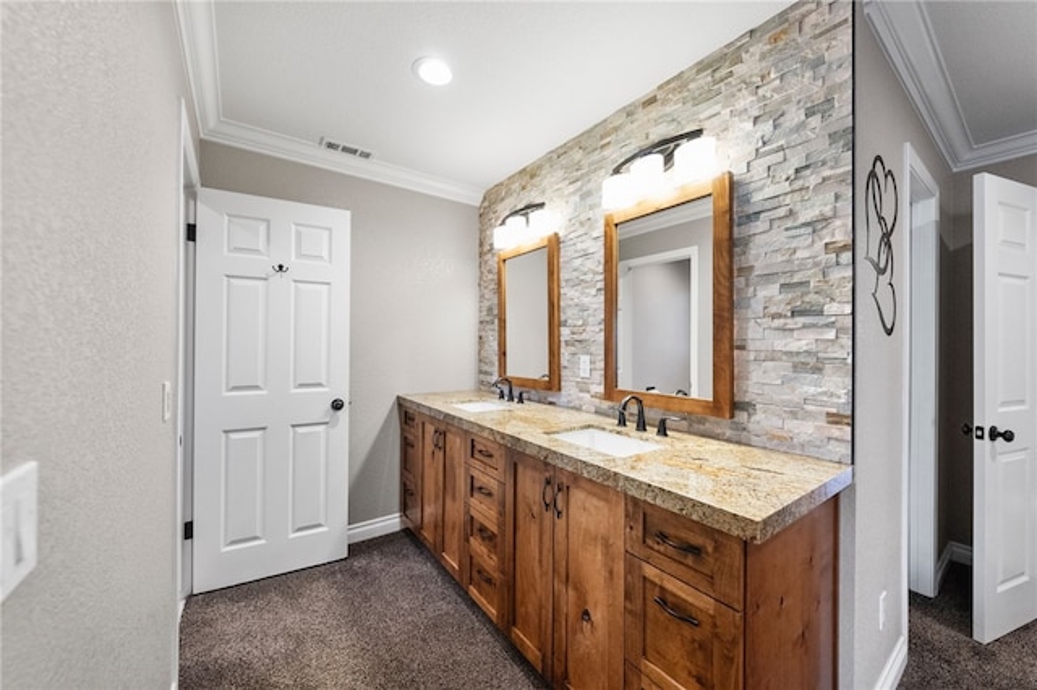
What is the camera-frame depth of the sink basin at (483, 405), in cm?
270.0
